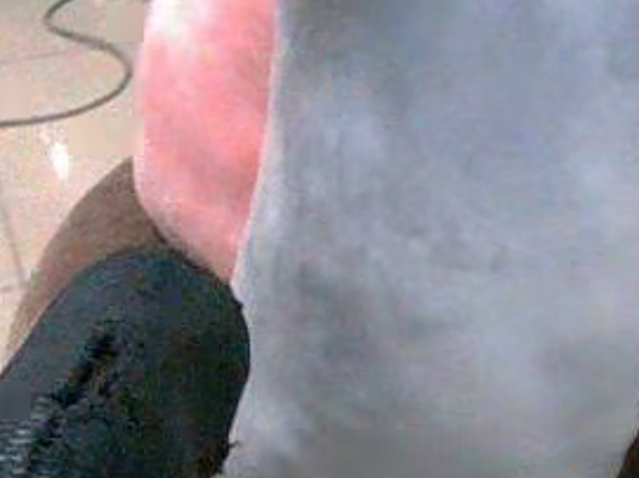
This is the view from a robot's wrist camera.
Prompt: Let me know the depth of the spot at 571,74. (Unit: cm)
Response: 37.8

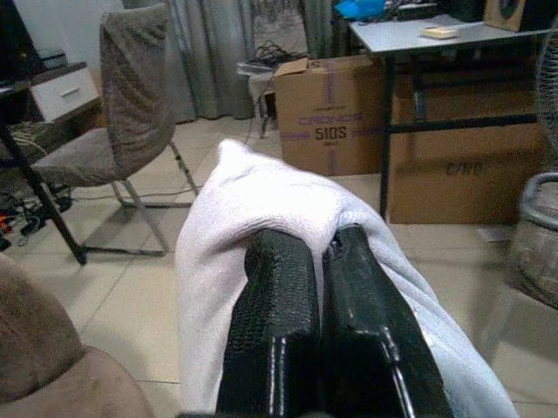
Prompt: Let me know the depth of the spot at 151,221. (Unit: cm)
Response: 131.4

